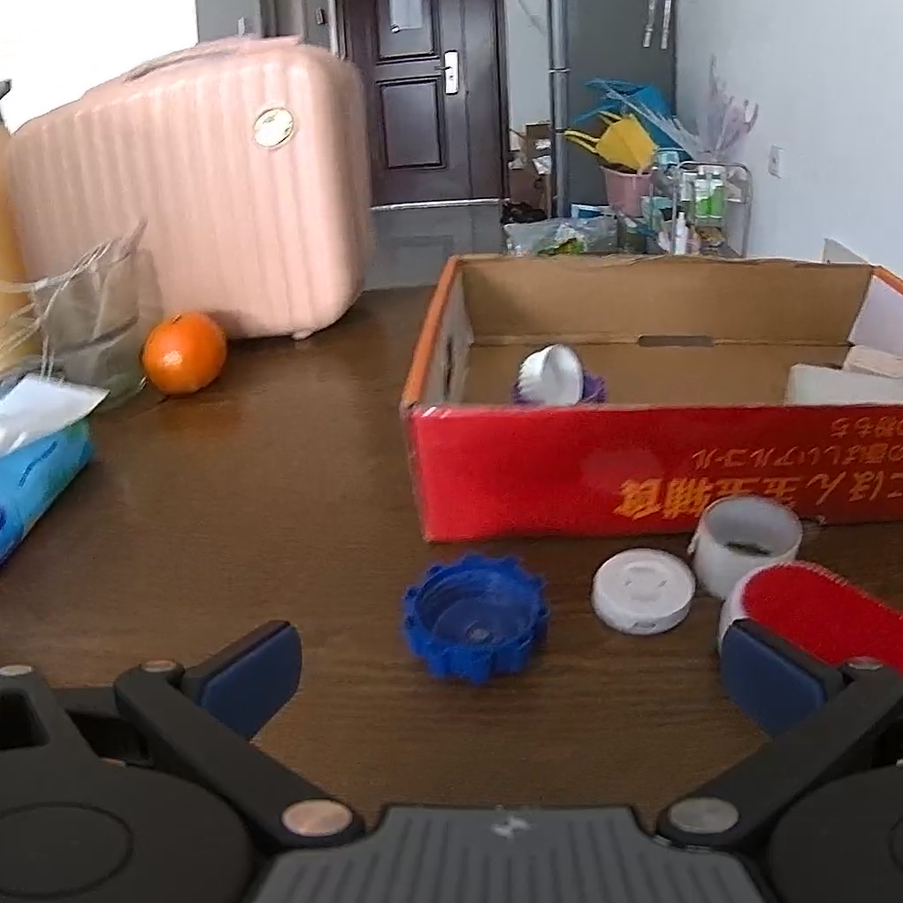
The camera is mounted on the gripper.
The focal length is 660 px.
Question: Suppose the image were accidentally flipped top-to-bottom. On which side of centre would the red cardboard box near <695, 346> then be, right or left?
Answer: right

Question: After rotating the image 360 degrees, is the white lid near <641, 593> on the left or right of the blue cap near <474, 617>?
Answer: right

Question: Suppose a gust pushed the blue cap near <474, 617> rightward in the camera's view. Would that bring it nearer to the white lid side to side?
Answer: yes

